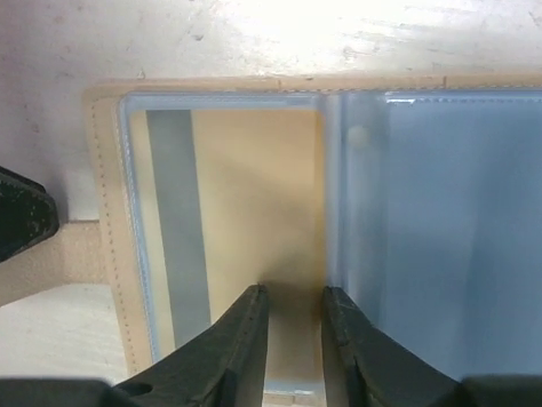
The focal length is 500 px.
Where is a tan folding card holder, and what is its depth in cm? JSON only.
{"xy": [380, 184], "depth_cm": 13.7}
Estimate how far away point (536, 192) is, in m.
0.131
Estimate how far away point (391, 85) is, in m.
0.132
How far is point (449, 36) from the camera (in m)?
0.125
